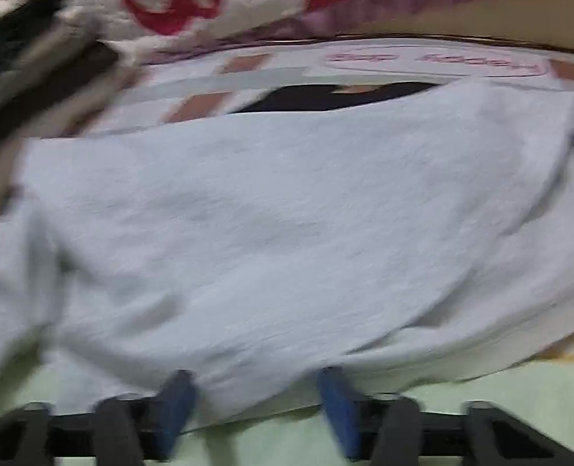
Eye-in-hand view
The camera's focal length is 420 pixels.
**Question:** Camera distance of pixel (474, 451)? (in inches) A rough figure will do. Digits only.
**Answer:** 3

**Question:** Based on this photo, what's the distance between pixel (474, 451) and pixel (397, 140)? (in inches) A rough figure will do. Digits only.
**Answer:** 9

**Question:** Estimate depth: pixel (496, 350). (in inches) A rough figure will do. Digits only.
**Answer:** 7

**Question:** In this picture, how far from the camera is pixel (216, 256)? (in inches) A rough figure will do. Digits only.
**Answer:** 9

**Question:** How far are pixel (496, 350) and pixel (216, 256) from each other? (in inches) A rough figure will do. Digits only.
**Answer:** 6

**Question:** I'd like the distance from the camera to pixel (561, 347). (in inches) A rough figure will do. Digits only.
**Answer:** 7

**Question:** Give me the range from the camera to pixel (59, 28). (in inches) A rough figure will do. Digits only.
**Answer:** 19

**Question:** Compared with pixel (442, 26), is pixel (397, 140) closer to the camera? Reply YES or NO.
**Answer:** YES

